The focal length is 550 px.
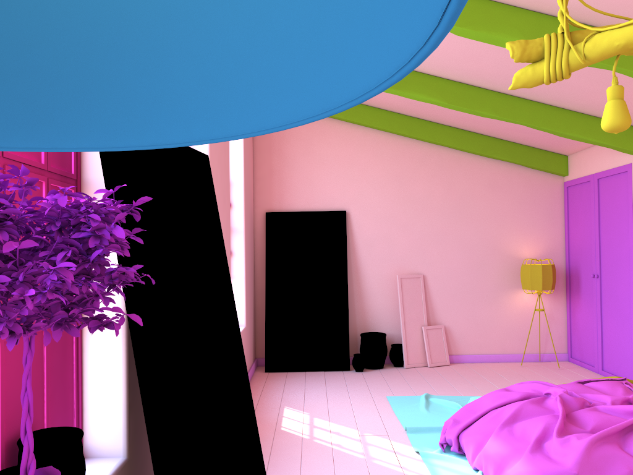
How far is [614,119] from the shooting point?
2014 mm

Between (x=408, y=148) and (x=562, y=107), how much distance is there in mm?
2327

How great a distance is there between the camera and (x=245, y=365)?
10.6 ft

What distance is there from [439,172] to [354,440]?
4.47 meters

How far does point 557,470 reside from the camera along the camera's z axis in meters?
3.30

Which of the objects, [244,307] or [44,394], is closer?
[44,394]

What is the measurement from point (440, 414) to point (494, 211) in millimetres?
3560

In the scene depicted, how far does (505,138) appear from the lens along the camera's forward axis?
25.3 feet

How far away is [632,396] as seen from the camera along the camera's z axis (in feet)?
14.4

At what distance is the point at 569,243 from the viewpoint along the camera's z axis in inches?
308

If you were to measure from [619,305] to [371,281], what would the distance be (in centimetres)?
313

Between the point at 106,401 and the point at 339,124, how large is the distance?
20.0ft

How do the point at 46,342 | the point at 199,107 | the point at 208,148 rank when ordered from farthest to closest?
the point at 208,148 > the point at 46,342 > the point at 199,107

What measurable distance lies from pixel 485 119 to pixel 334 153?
211cm

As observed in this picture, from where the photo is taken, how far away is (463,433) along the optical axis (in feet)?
14.0

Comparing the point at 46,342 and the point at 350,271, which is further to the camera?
the point at 350,271

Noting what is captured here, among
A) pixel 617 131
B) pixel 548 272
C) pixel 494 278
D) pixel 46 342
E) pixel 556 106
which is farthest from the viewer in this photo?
pixel 494 278

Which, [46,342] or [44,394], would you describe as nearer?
[46,342]

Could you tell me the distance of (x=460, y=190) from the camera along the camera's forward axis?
791 cm

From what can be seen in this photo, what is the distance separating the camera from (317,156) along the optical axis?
7897 millimetres

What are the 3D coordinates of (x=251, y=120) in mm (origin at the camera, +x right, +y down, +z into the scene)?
(-50, -95, 426)

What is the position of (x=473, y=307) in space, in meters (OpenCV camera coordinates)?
(2.26, 0.92, 7.87)

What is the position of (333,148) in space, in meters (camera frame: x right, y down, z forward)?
(0.24, -1.38, 7.90)
